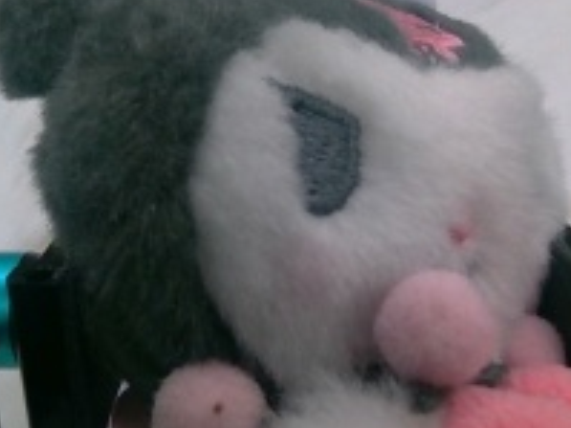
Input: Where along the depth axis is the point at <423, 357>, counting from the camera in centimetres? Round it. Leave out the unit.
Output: 6
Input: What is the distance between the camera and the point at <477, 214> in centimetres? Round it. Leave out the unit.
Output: 8
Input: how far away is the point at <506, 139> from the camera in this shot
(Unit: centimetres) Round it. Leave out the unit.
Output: 8
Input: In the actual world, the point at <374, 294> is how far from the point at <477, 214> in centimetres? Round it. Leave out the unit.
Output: 2
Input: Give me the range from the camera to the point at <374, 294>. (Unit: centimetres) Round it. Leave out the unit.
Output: 7
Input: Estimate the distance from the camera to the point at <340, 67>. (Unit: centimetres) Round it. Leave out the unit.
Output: 7
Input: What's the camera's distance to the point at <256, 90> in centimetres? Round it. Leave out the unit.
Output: 7
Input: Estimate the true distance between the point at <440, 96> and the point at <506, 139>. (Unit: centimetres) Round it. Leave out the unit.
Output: 1
